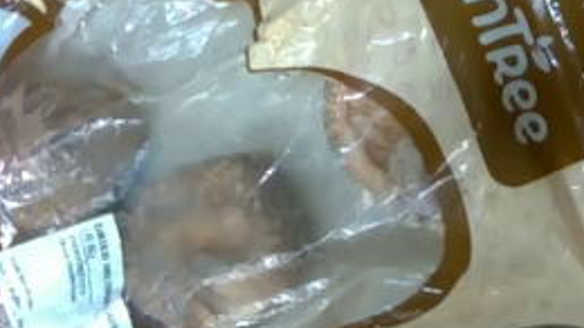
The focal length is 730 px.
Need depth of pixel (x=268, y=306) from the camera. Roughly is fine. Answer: 7 in
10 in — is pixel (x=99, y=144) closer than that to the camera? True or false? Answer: True
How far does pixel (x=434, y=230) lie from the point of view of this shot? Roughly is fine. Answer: 6 in
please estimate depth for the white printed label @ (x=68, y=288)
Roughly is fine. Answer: 8 in
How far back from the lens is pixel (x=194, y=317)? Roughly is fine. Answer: 8 in
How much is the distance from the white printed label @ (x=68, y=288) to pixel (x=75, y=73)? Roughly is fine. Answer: 2 in
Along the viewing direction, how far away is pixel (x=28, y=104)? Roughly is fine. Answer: 8 in
